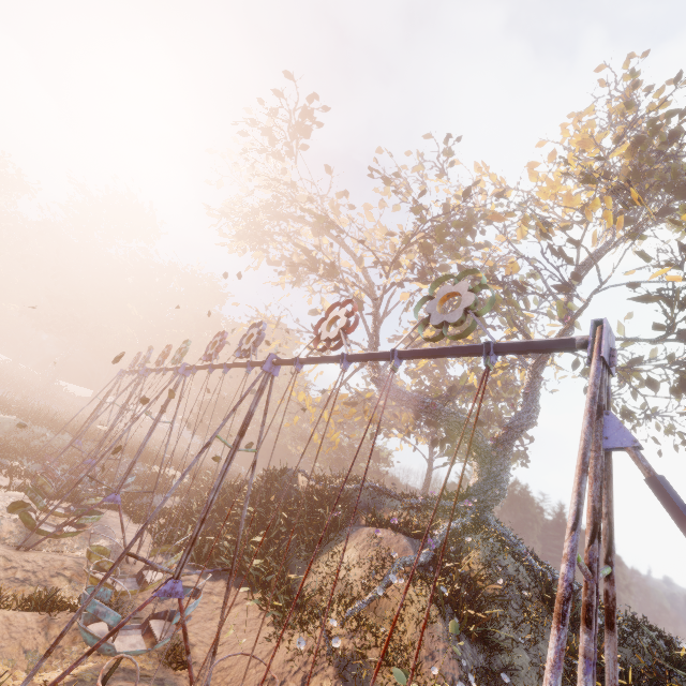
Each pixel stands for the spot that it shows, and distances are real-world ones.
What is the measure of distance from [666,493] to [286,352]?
208ft

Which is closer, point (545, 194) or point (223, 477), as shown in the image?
point (223, 477)

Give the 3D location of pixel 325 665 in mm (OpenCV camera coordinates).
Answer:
(-401, 7296, 7770)

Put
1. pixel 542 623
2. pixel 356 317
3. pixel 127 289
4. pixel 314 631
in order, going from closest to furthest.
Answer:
1. pixel 356 317
2. pixel 314 631
3. pixel 542 623
4. pixel 127 289

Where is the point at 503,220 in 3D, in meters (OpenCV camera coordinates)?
(7.60, -5.82, 16.27)

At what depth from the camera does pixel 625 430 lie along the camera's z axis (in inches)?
107

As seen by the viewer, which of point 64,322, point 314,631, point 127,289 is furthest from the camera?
point 127,289

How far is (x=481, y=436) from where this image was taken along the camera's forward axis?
19.4 m

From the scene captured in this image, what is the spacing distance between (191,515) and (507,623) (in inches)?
518

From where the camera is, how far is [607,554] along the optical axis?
2.81 meters

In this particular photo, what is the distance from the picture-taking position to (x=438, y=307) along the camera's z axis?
16.2 feet

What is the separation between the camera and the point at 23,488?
1456cm

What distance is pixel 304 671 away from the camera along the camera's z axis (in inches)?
303

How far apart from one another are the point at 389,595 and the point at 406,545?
2.76 m

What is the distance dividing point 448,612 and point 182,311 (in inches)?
3092

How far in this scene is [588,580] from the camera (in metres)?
2.42

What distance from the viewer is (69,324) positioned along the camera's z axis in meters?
55.3

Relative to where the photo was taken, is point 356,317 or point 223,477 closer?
point 356,317

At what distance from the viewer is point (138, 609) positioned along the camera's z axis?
18.5 ft

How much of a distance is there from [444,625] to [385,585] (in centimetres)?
178

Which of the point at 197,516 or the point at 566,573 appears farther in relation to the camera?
the point at 197,516

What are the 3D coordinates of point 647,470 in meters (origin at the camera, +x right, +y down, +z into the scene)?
(2.25, 0.94, 2.53)

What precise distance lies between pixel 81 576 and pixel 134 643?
3.56 metres
